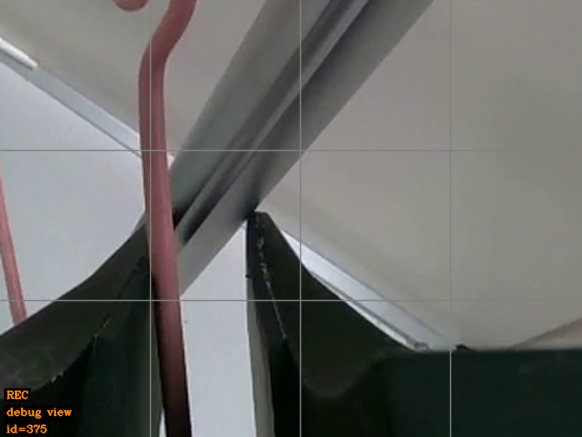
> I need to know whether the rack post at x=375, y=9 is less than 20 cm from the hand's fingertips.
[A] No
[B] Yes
B
